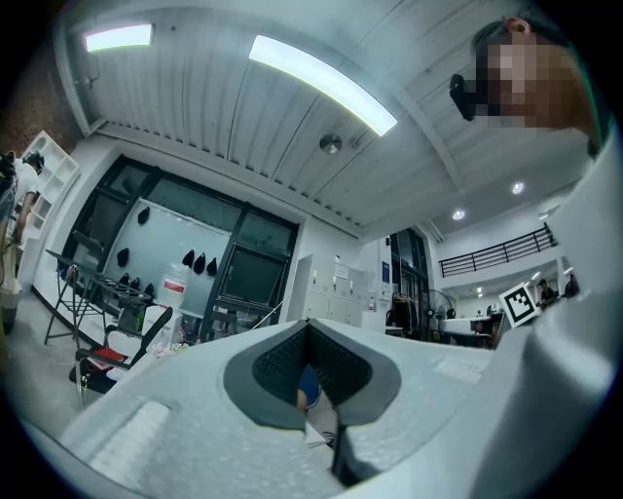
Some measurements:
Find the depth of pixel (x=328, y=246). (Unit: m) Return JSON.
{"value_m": 2.50}

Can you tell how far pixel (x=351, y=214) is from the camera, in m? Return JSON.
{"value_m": 2.65}

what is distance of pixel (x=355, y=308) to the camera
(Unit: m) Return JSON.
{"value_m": 1.83}

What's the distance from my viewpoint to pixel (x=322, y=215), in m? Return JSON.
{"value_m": 2.52}

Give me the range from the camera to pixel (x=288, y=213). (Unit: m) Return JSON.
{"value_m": 2.39}

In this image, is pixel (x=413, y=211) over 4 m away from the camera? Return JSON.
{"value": false}

